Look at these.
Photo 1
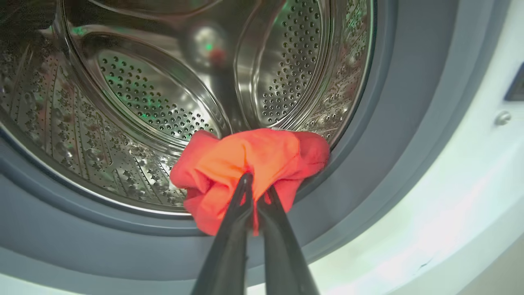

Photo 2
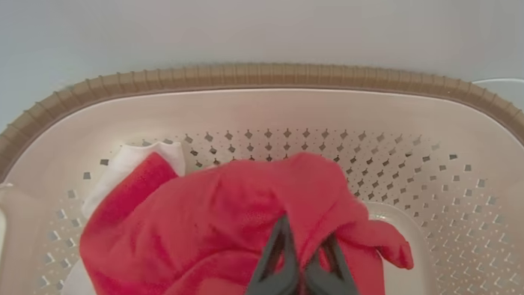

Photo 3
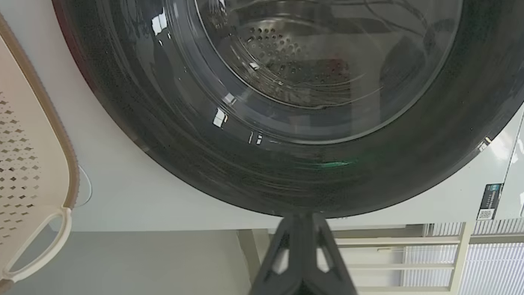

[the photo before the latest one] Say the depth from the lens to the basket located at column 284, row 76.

I'd say 0.193 m.

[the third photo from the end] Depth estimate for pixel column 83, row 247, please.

Pixel column 83, row 247 sits about 0.161 m away.

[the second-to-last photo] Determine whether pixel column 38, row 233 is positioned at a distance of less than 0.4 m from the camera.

yes

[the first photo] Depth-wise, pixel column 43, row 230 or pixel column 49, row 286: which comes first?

Pixel column 49, row 286, it seems.

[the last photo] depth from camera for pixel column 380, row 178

Maybe 0.400 m.

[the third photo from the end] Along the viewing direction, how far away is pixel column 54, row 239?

About 0.152 m.

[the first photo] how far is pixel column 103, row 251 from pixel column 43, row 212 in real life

They're about 0.064 m apart.

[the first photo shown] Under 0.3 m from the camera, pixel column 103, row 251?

yes

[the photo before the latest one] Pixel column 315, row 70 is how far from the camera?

It's 0.191 m away.

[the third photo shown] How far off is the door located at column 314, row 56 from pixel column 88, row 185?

Best guess: 0.355 m.

